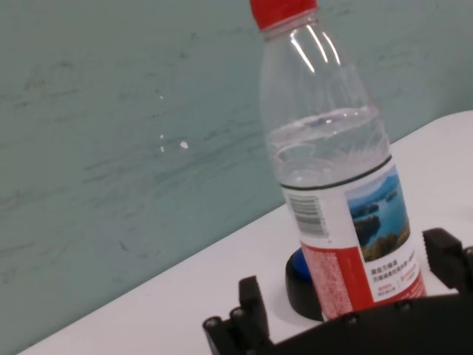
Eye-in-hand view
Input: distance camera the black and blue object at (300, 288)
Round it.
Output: 34 centimetres
